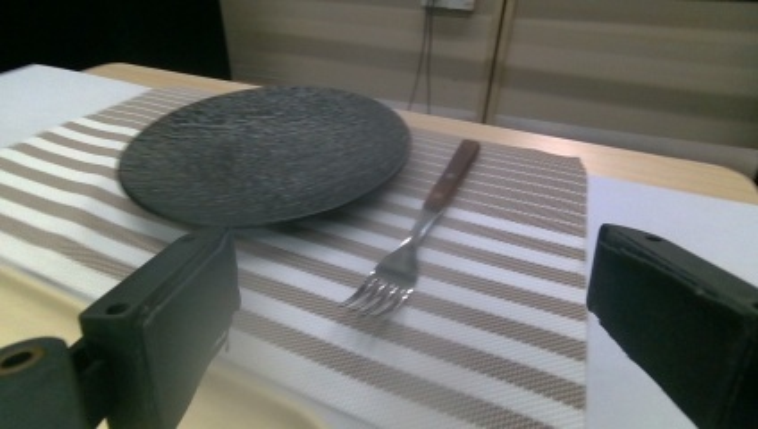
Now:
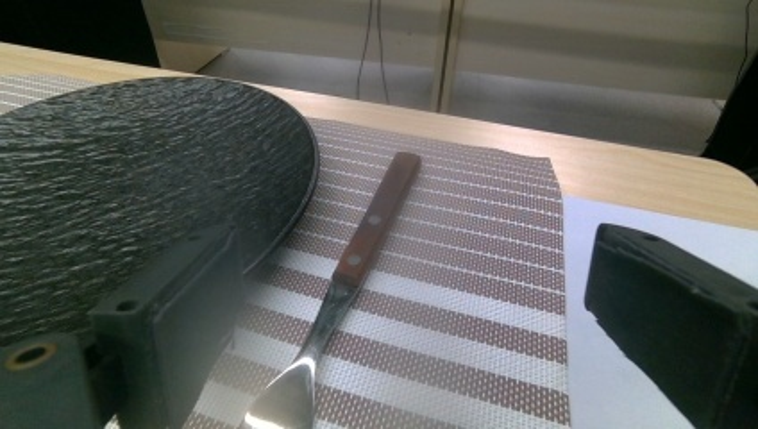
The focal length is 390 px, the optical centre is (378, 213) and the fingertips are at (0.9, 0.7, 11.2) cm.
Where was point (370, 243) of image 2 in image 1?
[448, 188]
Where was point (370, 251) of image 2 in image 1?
[448, 193]
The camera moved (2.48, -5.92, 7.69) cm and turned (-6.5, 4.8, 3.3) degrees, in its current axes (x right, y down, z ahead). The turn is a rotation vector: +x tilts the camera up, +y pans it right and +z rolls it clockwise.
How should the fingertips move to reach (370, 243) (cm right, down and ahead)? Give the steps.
In image 1: (448, 188)
Lens distortion: small
With the camera's turn undone = (448, 188) rotated by (6.5, -4.8, -3.3) degrees = (413, 141)
Shift in y = 141 - 243 = -102 px
Pixels from centre = 141 - 213 = -72 px
Depth = (focal length * move down - pixels from centre * move ahead) / shift = (390 * (-5.92) - (-72) * 7.69) / (-102) = (-2308.8 - (-553.68)) / (-102) = -1755.12 / (-102) = 17.2 cm
Right of the camera = (x - centre x) * depth / focal length = (370 - 378) * 17.2 / 390 = -0.4 cm
Down from the camera = (y - centre y) * depth / focal length = (243 - 213) * 17.2 / 390 = 1.3 cm
Offset = (right, down, depth) - fingertips = (-0.4, 1.3, 17.2) - (0.9, 0.7, 11.2) = (-1.3, 0.6, 6.0) cm
Between the fingers? no
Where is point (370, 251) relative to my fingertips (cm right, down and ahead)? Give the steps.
In image 1: (448, 193)
Lens distortion: small
With the camera's turn undone = (448, 193) rotated by (6.5, -4.8, -3.3) degrees = (413, 146)
Shift in y = 146 - 251 = -105 px
Pixels from centre = 146 - 213 = -67 px
Depth = (focal length * move down - pixels from centre * move ahead) / shift = (390 * (-5.92) - (-67) * 7.69) / (-105) = (-2308.8 - (-515.23)) / (-105) = -1793.57 / (-105) = 17.1 cm
Right of the camera = (x - centre x) * depth / focal length = (370 - 378) * 17.1 / 390 = -0.4 cm
Down from the camera = (y - centre y) * depth / focal length = (251 - 213) * 17.1 / 390 = 1.7 cm
Offset = (right, down, depth) - fingertips = (-0.4, 1.7, 17.1) - (0.9, 0.7, 11.2) = (-1.3, 1.0, 5.9) cm
Between the fingers? no
